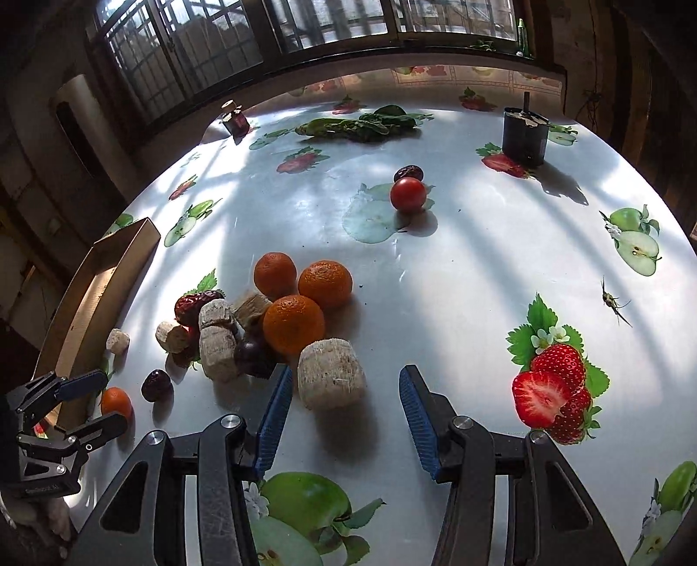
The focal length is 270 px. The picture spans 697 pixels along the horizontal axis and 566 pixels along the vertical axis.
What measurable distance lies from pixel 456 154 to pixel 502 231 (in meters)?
0.144

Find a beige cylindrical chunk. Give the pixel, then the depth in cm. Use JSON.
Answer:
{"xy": [332, 374], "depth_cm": 11.6}

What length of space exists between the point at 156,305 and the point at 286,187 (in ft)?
0.638

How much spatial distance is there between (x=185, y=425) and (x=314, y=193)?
242 mm

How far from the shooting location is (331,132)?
1.155ft

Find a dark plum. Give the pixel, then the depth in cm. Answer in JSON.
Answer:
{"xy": [252, 353], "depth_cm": 14.4}

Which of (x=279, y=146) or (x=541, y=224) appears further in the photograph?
(x=279, y=146)

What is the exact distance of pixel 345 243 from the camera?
0.207 metres

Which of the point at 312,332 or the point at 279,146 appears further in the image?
the point at 279,146

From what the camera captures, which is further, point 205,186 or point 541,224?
point 205,186

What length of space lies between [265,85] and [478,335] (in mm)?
1426

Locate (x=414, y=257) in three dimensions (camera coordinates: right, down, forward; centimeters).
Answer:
(5.0, -3.1, 18.4)

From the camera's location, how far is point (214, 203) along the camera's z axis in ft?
1.038

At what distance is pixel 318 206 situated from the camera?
0.245m

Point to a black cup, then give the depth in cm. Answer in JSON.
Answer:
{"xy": [525, 137], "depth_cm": 20.4}

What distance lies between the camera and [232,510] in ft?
0.136

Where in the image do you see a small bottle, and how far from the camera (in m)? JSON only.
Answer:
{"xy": [236, 119], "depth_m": 0.505}

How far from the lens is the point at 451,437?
0.227 ft

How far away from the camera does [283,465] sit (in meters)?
0.122

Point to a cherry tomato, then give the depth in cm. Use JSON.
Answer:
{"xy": [408, 195], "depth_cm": 19.6}

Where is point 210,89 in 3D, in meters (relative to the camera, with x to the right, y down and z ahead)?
(-0.797, -1.254, 1.065)

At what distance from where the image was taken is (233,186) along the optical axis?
1.084 feet
